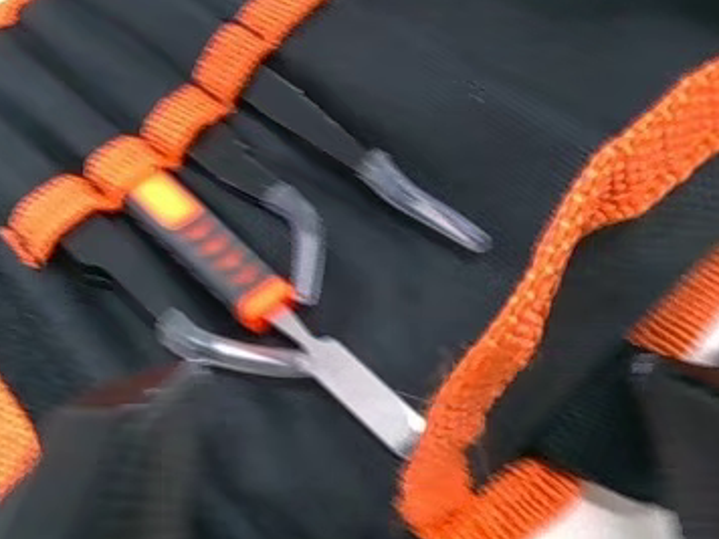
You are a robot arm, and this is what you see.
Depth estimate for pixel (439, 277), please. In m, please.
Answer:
0.130 m
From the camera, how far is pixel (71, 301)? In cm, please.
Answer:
12.1 cm
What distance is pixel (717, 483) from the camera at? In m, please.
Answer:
0.077 m
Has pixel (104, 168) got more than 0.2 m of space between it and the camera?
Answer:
no
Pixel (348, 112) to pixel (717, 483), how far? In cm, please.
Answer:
8.4 cm
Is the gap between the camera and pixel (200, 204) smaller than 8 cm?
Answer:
no
